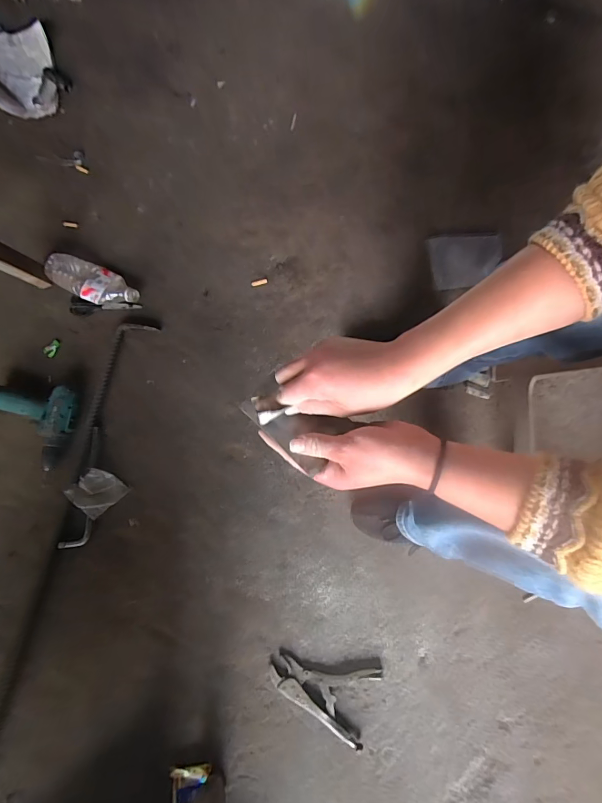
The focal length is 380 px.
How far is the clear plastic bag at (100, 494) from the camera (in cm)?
78.3
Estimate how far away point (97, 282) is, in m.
0.83
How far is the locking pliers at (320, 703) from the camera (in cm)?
73.1
